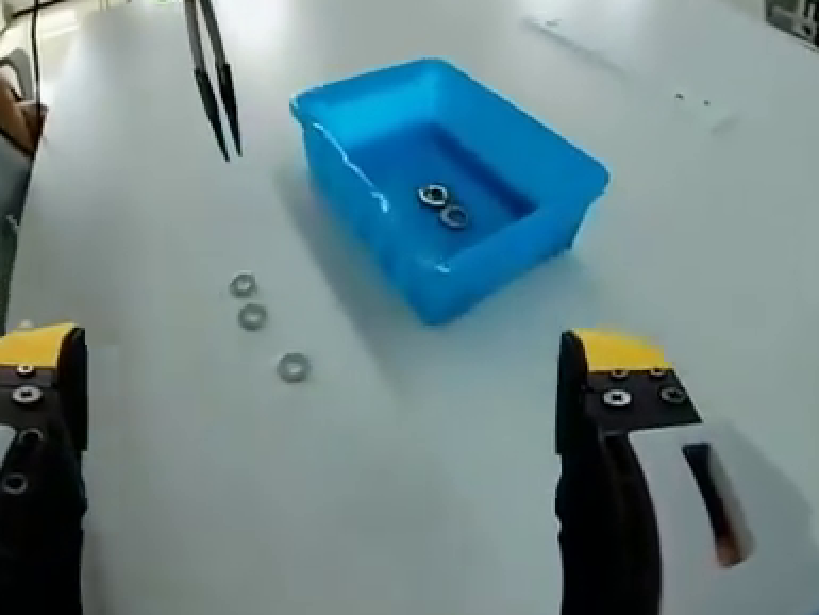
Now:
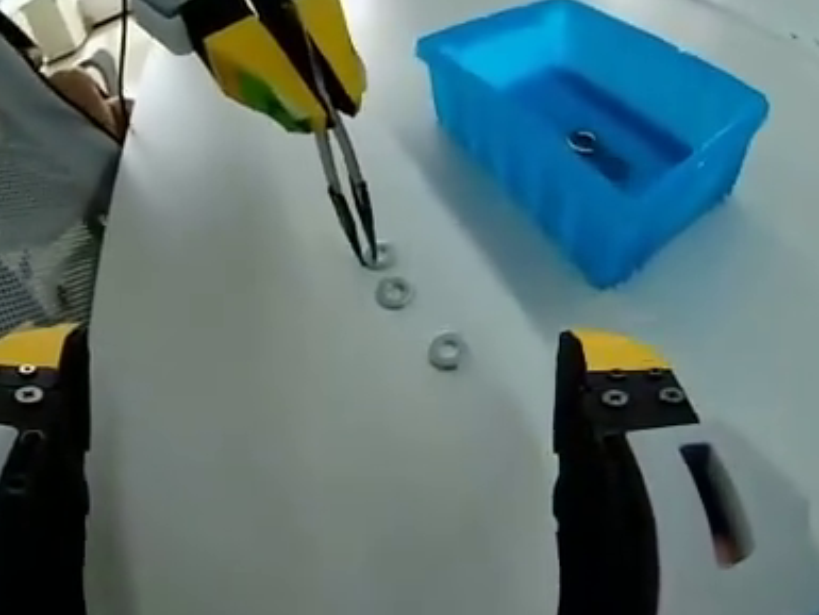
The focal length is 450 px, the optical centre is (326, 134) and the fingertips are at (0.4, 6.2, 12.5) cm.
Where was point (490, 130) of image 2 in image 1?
[349, 181]
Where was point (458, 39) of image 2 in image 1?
[331, 96]
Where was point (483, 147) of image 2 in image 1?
[343, 194]
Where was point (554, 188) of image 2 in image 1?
[393, 237]
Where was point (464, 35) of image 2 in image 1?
[338, 92]
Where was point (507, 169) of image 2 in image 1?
[359, 215]
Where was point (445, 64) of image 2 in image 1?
[314, 123]
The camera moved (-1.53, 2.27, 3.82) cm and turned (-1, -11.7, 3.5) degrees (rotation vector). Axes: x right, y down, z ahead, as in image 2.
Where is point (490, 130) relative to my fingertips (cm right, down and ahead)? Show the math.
Match in image 1: (349, 181)
Lens distortion: too large to triangulate
Estimated depth: about 20.6 cm
Right of the camera: about 7.9 cm
Down from the camera: about -0.2 cm
Offset = (right, down, depth) - fingertips = (7.9, -0.2, 20.6) - (0.4, 6.2, 12.5) = (7.5, -6.4, 8.1) cm
Between the fingers? no
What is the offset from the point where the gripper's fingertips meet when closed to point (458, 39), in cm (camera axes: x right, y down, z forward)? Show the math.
Match in image 1: (331, 96)
Lens distortion: too large to triangulate
Estimated depth: about 25.4 cm
Right of the camera: about 7.8 cm
Down from the camera: about -5.6 cm
Offset = (right, down, depth) - fingertips = (7.8, -5.6, 25.4) - (0.4, 6.2, 12.5) = (7.4, -11.8, 12.9) cm
Between the fingers? no
